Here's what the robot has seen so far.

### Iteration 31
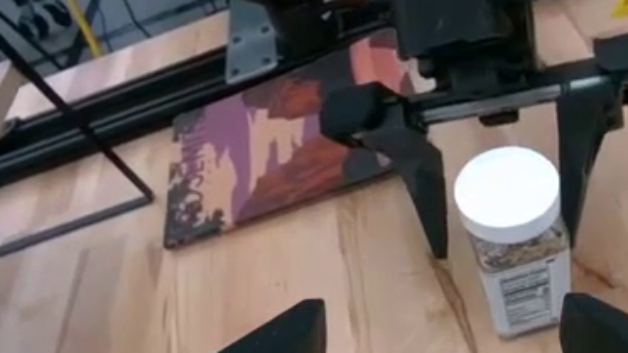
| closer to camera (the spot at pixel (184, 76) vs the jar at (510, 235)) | The jar at (510, 235). |
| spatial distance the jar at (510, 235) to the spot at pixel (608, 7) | 13 inches. |
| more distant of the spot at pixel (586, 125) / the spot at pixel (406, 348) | The spot at pixel (406, 348). |

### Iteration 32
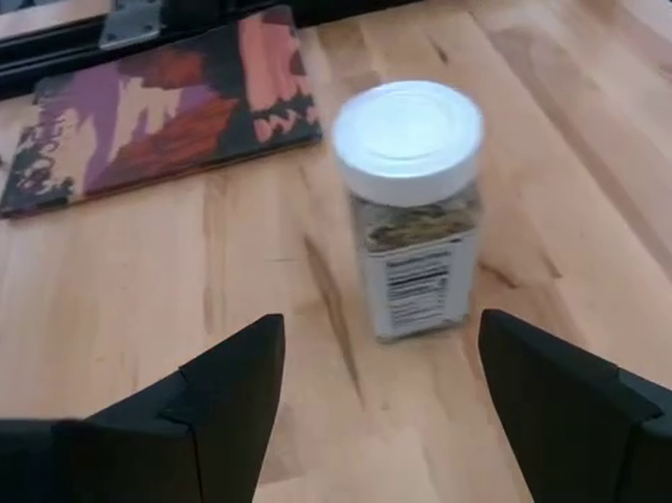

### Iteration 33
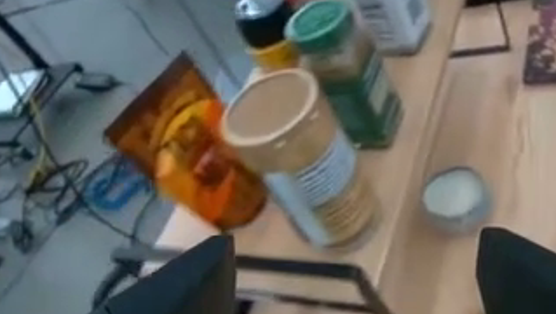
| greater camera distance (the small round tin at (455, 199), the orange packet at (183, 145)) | The small round tin. |

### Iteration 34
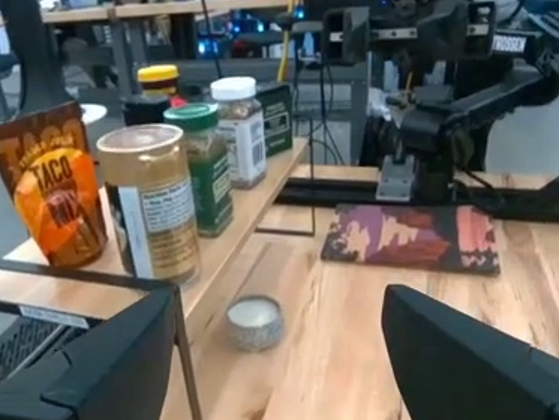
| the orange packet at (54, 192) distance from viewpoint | 14 inches. |
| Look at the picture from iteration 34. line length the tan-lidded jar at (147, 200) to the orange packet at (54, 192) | 4 inches. |
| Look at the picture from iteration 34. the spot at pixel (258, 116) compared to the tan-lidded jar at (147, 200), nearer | The tan-lidded jar at (147, 200). |
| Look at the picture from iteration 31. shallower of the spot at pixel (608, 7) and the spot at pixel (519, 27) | The spot at pixel (519, 27). |
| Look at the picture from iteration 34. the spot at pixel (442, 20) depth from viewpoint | 20 inches. |
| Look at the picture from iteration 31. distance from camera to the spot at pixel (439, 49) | 10 inches. |
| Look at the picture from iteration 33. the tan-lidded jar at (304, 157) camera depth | 12 inches. |
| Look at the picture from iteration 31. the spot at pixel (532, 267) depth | 9 inches. |
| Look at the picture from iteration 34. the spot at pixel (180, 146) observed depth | 12 inches. |
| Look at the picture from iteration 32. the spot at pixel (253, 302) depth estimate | 9 inches. |
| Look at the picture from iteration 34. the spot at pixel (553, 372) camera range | 3 inches. |
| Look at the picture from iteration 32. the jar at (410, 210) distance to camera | 5 inches. |
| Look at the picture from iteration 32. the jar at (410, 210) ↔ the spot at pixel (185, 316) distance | 6 inches. |
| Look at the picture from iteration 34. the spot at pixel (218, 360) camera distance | 19 inches. |
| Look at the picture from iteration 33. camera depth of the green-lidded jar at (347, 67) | 14 inches. |
